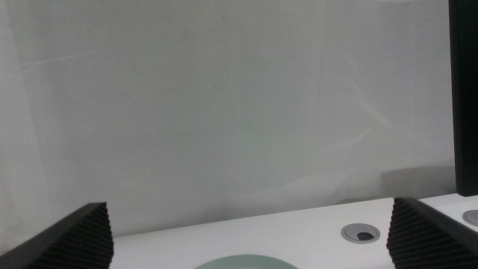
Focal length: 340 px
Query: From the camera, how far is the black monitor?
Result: 37.6 centimetres
